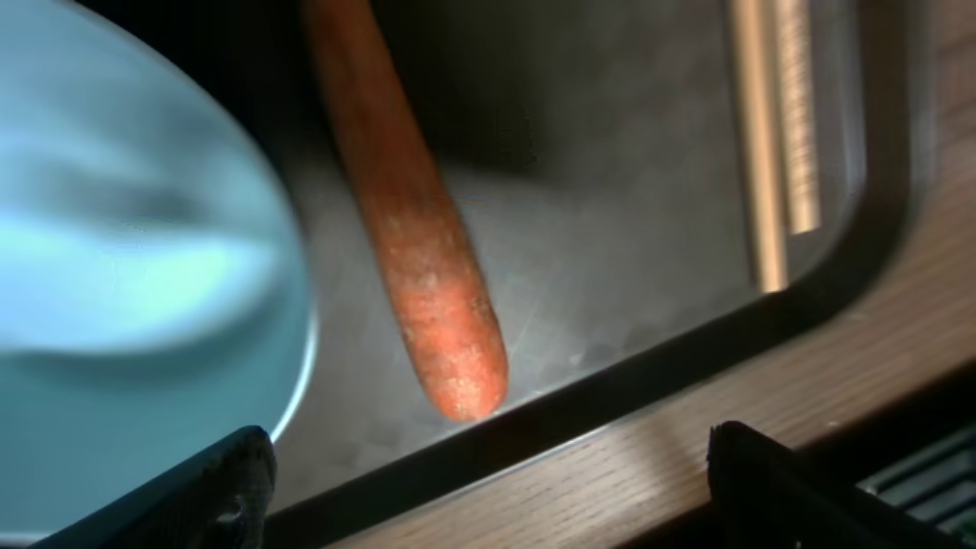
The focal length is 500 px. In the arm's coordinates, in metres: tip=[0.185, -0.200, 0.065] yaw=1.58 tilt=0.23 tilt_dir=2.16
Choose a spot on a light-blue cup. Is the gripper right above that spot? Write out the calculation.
Light-blue cup: pixel (110, 414)
Going straight down, the gripper lands at: (457, 347)
Offset right in the image ≈ -0.100 m
Offset up in the image ≈ -0.023 m
Image right, in the arm's axes = (cos(yaw), sin(yaw)) = (cos(1.58), sin(1.58)) = (-0.009, 1.000)
Image up, in the arm's axes = (-sin(yaw), cos(yaw)) = (-1.000, -0.009)
Move = offset right * image right + offset up * image up = -0.100 * (-0.009, 1.000) + (-0.023) * (-1.000, -0.009) = (0.024, -0.100) m
Target = tip + move = (0.185, -0.200) + (0.024, -0.100) = (0.209, -0.300) m
Distance to move = sqrt(0.024^2 + (-0.100)^2) = 0.103 m
Lined up (within 0.02 m)? 0.103 >= 0.02, so no
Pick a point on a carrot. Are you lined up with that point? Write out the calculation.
Carrot: pixel (429, 266)
Going straight down, the gripper lands at: (457, 347)
Offset right in the image ≈ -0.007 m
Offset up in the image ≈ 0.024 m
Image right, in the arm's axes = (cos(yaw), sin(yaw)) = (cos(1.58), sin(1.58)) = (-0.009, 1.000)
Image up, in the arm's axes = (-sin(yaw), cos(yaw)) = (-1.000, -0.009)
Move = offset right * image right + offset up * image up = -0.007 * (-0.009, 1.000) + 0.024 * (-1.000, -0.009) = (-0.024, -0.007) m
Target = tip + move = (0.185, -0.200) + (-0.024, -0.007) = (0.161, -0.207) m
Distance to move = sqrt((-0.024)^2 + (-0.007)^2) = 0.025 m
Lined up (within 0.02 m)? 0.025 >= 0.02, so no
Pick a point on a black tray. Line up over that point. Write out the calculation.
Black tray: pixel (571, 92)
Going straight down, the gripper lands at: (457, 347)
Offset right in the image ≈ 0.038 m
Offset up in the image ≈ 0.067 m
Image right, in the arm's axes = (cos(yaw), sin(yaw)) = (cos(1.58), sin(1.58)) = (-0.009, 1.000)
Image up, in the arm's axes = (-sin(yaw), cos(yaw)) = (-1.000, -0.009)
Move = offset right * image right + offset up * image up = 0.038 * (-0.009, 1.000) + 0.067 * (-1.000, -0.009) = (-0.067, 0.037) m
Target = tip + move = (0.185, -0.200) + (-0.067, 0.037) = (0.118, -0.163) m
Distance to move = sqrt((-0.067)^2 + 0.037^2) = 0.077 m
Lined up already (within 0.02 m)? 0.077 >= 0.02, so no
